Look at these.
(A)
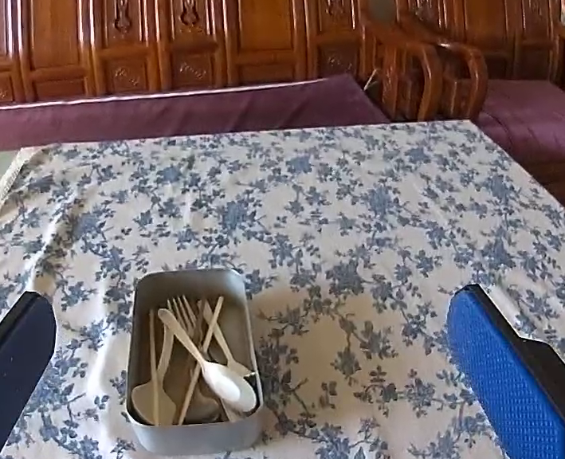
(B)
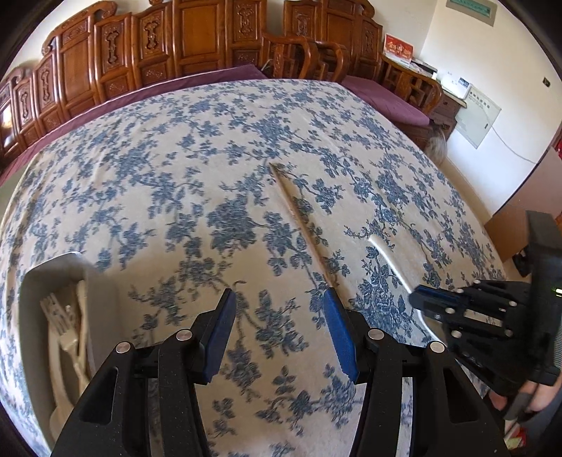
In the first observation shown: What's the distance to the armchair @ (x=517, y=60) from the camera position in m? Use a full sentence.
The range from the camera to the armchair @ (x=517, y=60) is 1.62 m.
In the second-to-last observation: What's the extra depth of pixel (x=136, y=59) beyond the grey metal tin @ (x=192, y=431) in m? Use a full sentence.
Subtracting the depth of the grey metal tin @ (x=192, y=431) from that of pixel (x=136, y=59) gives 1.08 m.
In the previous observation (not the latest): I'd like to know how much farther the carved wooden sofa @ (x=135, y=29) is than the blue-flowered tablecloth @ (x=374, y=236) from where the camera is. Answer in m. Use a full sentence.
With the blue-flowered tablecloth @ (x=374, y=236) set to zero depth, the carved wooden sofa @ (x=135, y=29) sits at 0.73 m.
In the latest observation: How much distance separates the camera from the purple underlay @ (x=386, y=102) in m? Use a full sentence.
The distance from the camera to the purple underlay @ (x=386, y=102) is 0.76 m.
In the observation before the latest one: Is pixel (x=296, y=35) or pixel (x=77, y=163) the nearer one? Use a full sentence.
In the depth comparison of pixel (x=296, y=35) and pixel (x=77, y=163), the closer one is pixel (x=77, y=163).
